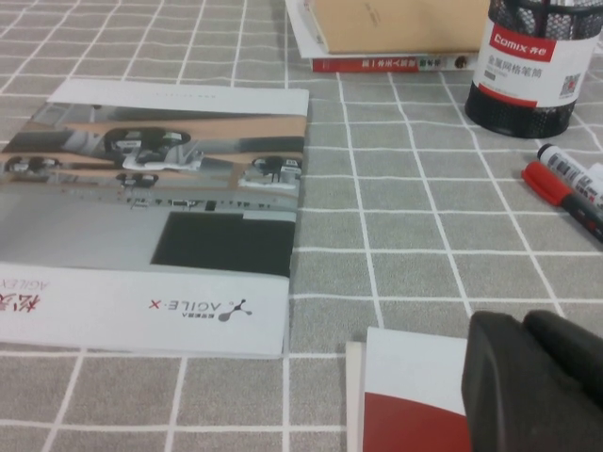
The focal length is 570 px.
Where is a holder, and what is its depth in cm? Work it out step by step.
Position in the image: (532, 66)
Edge pixels: (480, 50), (583, 75)
Span in the image = sqrt((583 - 480)^2 + (75 - 50)^2) = 106 px
Real span: about 7.6 cm
Distance from the camera = focal length * real span / span in the image = 570 * 7.6 / 106 = 40.9 cm
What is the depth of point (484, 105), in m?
0.447
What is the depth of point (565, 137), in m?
0.443
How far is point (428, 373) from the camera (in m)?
0.264
